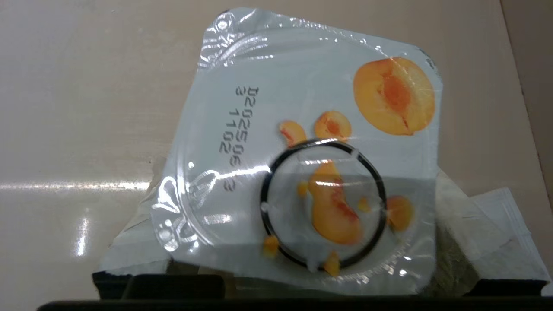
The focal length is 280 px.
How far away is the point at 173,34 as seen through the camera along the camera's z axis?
14.3cm

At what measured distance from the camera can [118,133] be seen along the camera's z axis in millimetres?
131

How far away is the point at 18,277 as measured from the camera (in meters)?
0.114

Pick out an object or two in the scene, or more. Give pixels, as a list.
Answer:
- cup (304,146)

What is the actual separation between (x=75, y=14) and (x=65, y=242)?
0.114m

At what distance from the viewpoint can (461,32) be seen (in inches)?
5.99

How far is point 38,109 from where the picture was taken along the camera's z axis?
133 mm

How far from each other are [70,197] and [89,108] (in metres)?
0.042

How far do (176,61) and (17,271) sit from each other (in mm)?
113

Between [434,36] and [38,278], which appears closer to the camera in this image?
[38,278]

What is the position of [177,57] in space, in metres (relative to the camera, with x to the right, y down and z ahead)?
(-0.050, -0.049, 0.140)

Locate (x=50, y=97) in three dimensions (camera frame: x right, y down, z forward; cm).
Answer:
(-10.9, -2.8, 13.5)

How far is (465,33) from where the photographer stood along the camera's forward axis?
0.499ft

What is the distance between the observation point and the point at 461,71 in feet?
0.486

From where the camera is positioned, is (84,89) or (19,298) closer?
(19,298)

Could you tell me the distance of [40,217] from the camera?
0.120 metres

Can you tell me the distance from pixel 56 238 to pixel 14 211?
2.3 centimetres
